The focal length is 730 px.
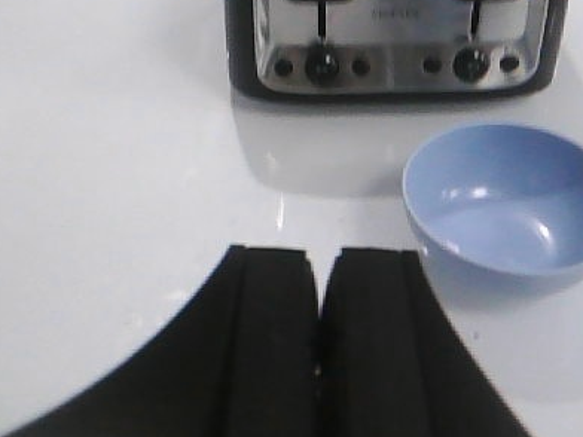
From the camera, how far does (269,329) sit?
96 millimetres

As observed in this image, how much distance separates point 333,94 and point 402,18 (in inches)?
3.19

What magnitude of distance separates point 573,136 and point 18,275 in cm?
41.3

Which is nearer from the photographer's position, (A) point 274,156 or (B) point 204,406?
(B) point 204,406

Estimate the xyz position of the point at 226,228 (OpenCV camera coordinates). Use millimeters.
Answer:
(-44, 6, 507)

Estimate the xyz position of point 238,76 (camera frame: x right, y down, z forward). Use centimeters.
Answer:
(-4.2, -11.3, 57.6)

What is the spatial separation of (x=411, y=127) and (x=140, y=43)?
271mm

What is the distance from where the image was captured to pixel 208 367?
0.280 feet

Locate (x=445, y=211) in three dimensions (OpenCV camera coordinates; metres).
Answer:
(0.106, -0.004, 0.499)

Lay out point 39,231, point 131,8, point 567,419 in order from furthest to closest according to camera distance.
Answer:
point 131,8 → point 39,231 → point 567,419

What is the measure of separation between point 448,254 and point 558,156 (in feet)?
0.410

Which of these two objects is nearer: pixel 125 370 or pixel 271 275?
pixel 125 370

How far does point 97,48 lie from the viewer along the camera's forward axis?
670 millimetres

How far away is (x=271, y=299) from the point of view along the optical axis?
0.103 m

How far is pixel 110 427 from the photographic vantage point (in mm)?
74

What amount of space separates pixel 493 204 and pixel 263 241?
0.160 meters

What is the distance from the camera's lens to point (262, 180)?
53.8 centimetres

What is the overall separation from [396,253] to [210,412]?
4.7cm

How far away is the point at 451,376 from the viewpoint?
0.285 feet

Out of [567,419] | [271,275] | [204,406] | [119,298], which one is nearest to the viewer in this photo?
[204,406]

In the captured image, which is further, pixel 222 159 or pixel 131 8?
pixel 131 8

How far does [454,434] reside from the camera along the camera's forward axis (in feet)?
0.256

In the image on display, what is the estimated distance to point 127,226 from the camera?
51.3 centimetres
